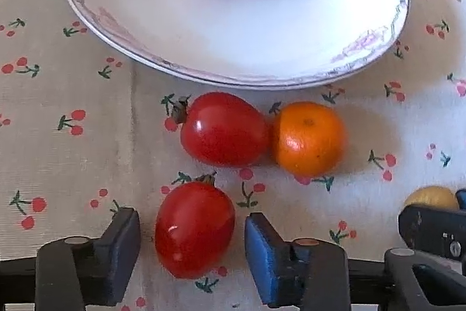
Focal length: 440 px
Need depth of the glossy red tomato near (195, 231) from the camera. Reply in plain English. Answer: Looking through the camera, the glossy red tomato near (195, 231) is about 15.1 centimeters away.
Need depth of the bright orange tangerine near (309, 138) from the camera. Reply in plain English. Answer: Looking through the camera, the bright orange tangerine near (309, 138) is about 17.3 centimeters away.
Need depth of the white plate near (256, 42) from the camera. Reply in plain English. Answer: Looking through the camera, the white plate near (256, 42) is about 21.6 centimeters away.
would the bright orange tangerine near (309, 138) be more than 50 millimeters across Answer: no
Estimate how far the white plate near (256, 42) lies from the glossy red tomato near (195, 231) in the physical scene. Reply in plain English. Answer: A straight line from the glossy red tomato near (195, 231) to the white plate near (256, 42) would be 10.6 centimeters long.
